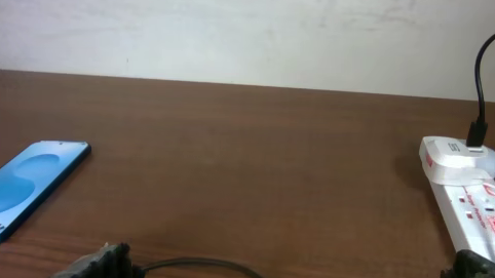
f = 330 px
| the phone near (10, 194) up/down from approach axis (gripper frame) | 11.7 cm down |
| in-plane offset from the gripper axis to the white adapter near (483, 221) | 17.2 cm to the right, 12.1 cm down |
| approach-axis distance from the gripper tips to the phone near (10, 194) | 20.9 cm |
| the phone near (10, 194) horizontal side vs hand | Left |
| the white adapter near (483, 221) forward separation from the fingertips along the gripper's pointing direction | 17.5 cm |
